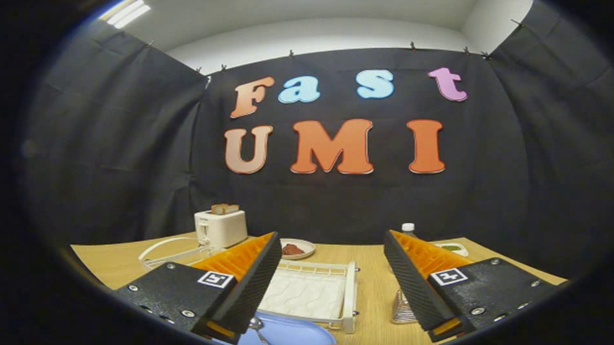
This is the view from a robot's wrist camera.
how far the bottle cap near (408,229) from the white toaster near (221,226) 0.554 meters
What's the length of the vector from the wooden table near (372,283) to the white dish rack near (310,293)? 0.173 meters
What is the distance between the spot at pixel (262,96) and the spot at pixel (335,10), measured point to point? 1.039 meters
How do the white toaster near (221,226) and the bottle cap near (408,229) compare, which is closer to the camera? the bottle cap
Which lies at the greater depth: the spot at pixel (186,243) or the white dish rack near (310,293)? the spot at pixel (186,243)
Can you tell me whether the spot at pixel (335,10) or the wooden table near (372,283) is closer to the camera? the wooden table near (372,283)
